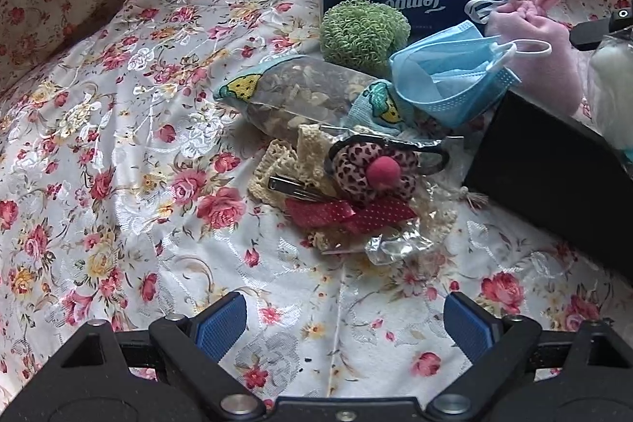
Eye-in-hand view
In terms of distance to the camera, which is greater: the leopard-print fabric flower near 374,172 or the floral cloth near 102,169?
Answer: floral cloth
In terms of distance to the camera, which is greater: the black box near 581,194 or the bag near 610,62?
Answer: black box
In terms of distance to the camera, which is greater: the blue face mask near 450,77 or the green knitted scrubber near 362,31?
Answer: green knitted scrubber
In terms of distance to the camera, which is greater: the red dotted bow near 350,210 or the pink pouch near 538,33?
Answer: pink pouch
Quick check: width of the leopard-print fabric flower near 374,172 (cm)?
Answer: 2.6
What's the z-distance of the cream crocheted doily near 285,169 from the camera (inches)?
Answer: 7.5
